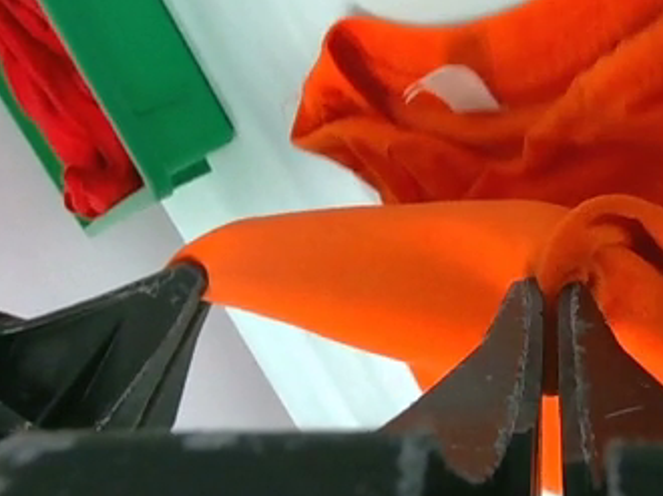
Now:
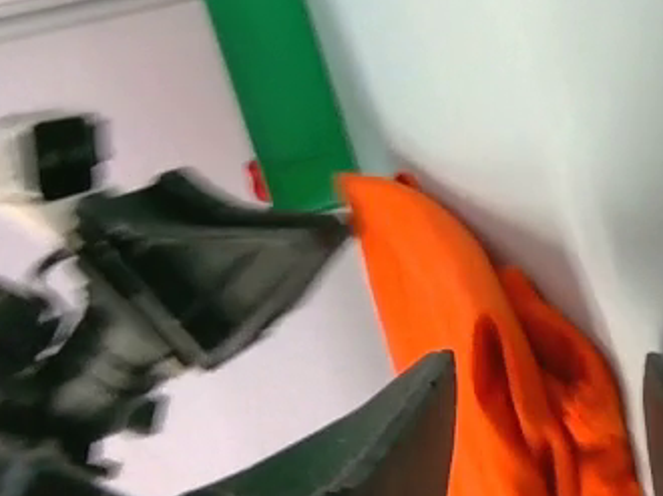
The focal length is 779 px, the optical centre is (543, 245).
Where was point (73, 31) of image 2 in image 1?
out of view
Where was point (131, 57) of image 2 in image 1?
out of view
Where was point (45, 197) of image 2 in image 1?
out of view
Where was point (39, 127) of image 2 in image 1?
out of view
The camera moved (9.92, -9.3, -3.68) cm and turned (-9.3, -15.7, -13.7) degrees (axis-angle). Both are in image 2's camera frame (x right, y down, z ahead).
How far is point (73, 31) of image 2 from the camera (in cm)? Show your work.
In image 1: out of view, so can't triangulate
Depth by eye ≈ 79.5 cm
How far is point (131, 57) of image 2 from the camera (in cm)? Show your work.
In image 1: out of view, so can't triangulate
Depth by eye ≈ 81.9 cm
